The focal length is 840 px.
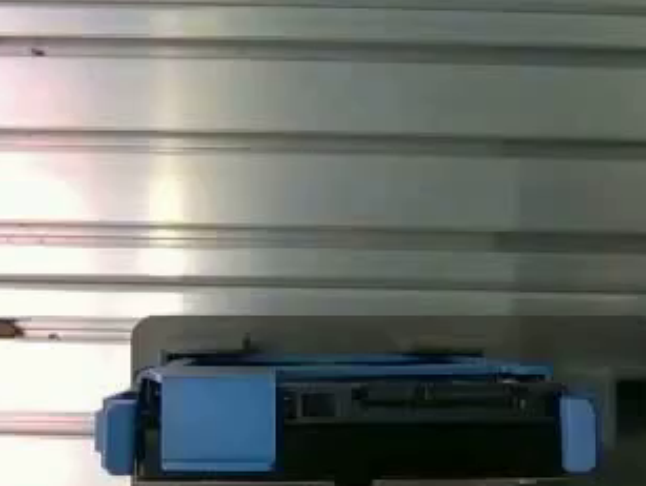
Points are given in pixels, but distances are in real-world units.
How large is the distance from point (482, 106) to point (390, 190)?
0.053 m

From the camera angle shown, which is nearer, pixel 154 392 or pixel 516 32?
pixel 154 392

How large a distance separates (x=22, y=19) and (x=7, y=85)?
0.095 ft

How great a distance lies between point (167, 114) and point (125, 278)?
2.82 inches

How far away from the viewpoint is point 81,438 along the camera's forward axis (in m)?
0.338

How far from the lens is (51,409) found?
340 mm

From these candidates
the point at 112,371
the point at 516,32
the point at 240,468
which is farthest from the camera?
the point at 516,32

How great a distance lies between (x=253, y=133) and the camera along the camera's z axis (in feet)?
1.168

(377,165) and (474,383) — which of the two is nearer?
(474,383)

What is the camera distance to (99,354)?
34.3cm

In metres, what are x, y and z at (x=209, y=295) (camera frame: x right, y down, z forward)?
(-0.048, 0.022, 0.347)

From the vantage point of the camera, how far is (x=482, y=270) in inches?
13.98

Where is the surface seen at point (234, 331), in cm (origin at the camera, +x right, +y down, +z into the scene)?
(-3.6, 3.6, 33.8)

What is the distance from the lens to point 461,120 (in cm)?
36.0

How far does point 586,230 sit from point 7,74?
0.254 metres

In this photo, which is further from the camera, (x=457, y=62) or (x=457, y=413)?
(x=457, y=62)

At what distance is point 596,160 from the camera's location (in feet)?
1.188

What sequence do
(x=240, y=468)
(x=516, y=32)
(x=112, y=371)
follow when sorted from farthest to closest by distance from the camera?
(x=516, y=32), (x=112, y=371), (x=240, y=468)

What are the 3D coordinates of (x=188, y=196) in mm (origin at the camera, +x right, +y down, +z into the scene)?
(-57, -19, 352)

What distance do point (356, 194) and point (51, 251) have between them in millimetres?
131

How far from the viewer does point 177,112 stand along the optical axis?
0.355m

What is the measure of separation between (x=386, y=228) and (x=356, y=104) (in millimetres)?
54

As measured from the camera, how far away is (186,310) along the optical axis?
346 mm
